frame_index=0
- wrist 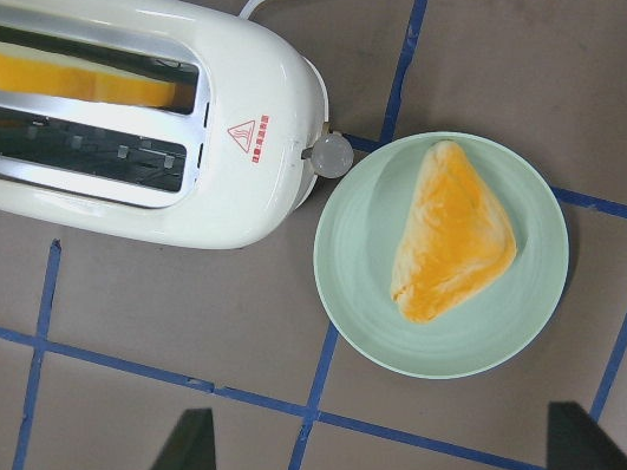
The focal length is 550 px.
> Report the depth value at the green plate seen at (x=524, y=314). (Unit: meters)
0.441
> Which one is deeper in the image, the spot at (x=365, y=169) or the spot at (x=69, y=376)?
spot at (x=69, y=376)
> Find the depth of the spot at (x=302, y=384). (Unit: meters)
0.480
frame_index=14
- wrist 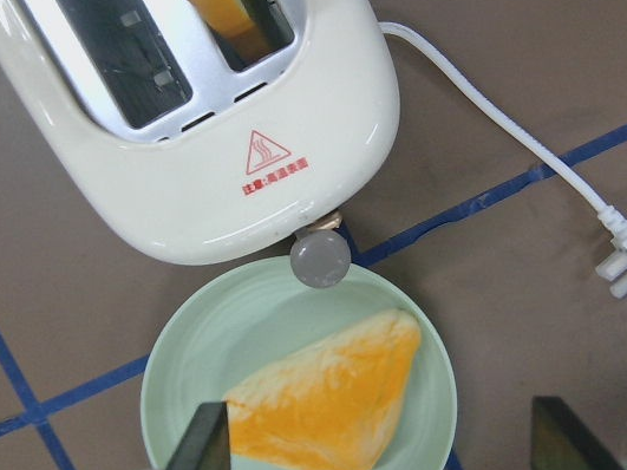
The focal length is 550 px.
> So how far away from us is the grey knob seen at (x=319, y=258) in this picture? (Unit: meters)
0.219
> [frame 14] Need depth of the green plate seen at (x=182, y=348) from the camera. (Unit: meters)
0.359
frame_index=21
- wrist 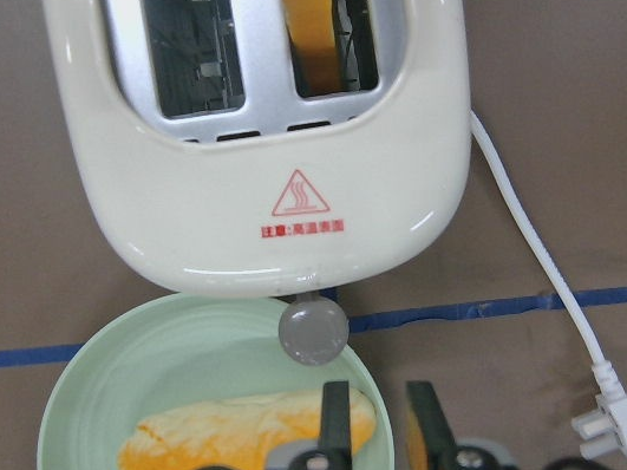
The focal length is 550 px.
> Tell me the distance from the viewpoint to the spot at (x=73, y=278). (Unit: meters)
0.328
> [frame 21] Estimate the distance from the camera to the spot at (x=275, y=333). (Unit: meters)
0.324
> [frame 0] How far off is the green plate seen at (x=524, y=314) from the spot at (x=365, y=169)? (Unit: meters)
0.177
